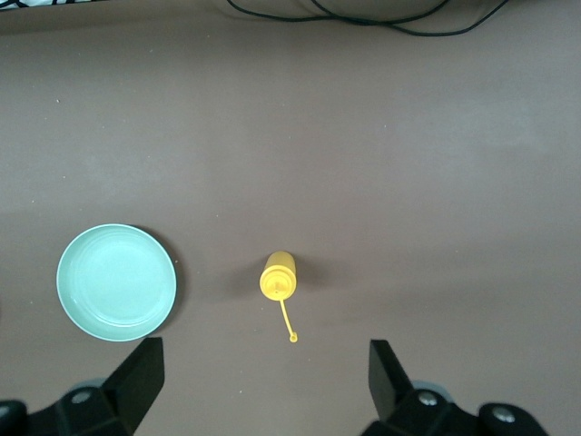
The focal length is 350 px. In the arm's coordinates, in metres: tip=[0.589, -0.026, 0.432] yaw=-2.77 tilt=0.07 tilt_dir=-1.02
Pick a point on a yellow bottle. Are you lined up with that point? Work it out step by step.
Yellow bottle: pixel (279, 274)
Where the gripper would land: (287, 243)
Offset right in the picture ≈ -0.008 m
Offset up in the picture ≈ -0.024 m
Picture right, in the arm's axes = (cos(yaw), sin(yaw)) = (cos(-2.77), sin(-2.77)) = (-0.932, -0.363)
Picture up, in the arm's axes = (-sin(yaw), cos(yaw)) = (0.363, -0.932)
Move = offset right · picture right + offset up · picture up = -0.008 · (-0.932, -0.363) + (-0.024) · (0.363, -0.932) = (-0.001, 0.025) m
New position = tip + move = (0.589, -0.026) + (-0.001, 0.025) = (0.588, -0.001) m
Distance to move = √((-0.001)² + 0.025²) = 0.025 m
Lined up (within 0.02 m)? 0.025 ≥ 0.02, so no
